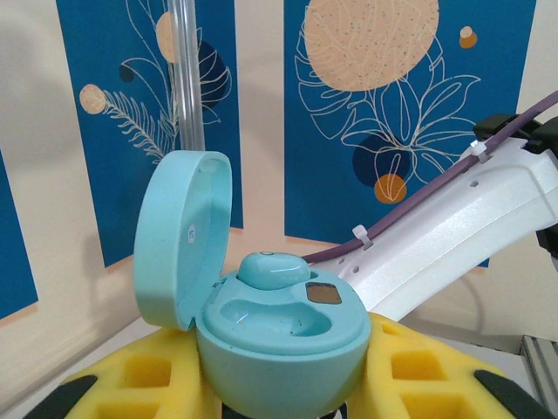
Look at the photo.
Query: Say how far the seated bud at x=270, y=269 is from the open blue case at x=279, y=349.
A. 2 cm
B. 11 cm
C. 3 cm
D. 6 cm
Result: C. 3 cm
Query: Tell me the distance from the viewpoint to the open blue case at x=279, y=349.
A. 6 cm
B. 3 cm
Result: A. 6 cm
Query: How much does the seated bud at x=270, y=269 measure along its longest side?
A. 2 cm
B. 4 cm
C. 3 cm
D. 7 cm
Result: A. 2 cm
Query: depth from camera for the seated bud at x=270, y=269
A. 9 cm
B. 2 cm
C. 17 cm
D. 5 cm
Result: A. 9 cm
